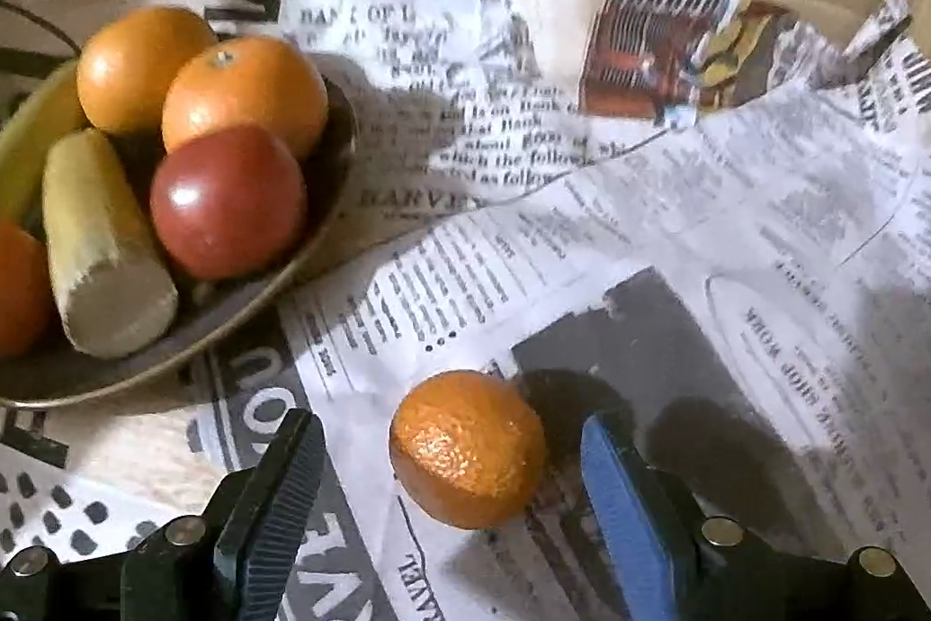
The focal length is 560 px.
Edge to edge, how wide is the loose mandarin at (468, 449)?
The loose mandarin at (468, 449): about 1.4 in.
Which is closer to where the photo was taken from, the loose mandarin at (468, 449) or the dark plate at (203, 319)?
The loose mandarin is in front.
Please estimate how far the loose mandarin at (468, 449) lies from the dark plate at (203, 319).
Approximately 3.4 in.
